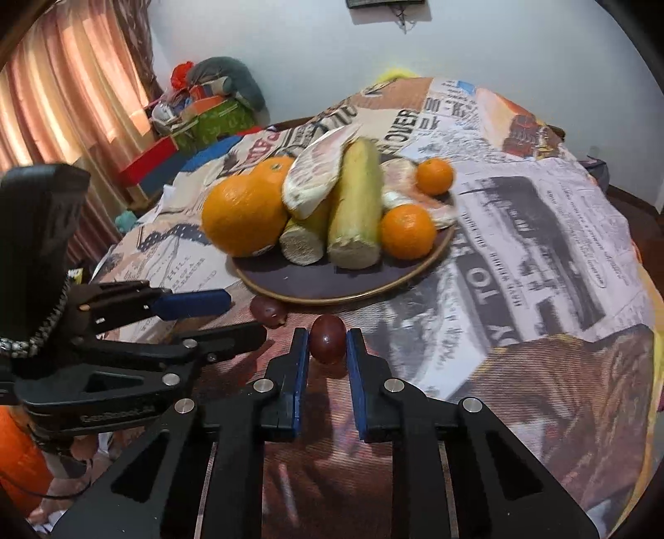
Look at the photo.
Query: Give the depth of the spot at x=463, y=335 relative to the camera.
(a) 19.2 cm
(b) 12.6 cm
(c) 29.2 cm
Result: (b) 12.6 cm
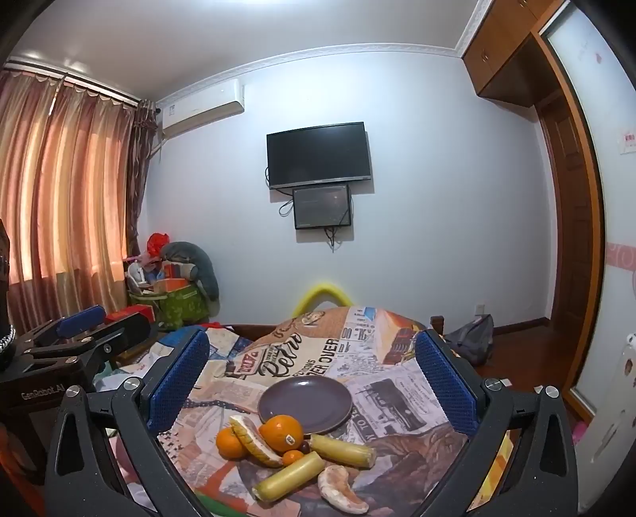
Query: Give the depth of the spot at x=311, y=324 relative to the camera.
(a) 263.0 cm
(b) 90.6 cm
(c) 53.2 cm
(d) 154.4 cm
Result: (b) 90.6 cm
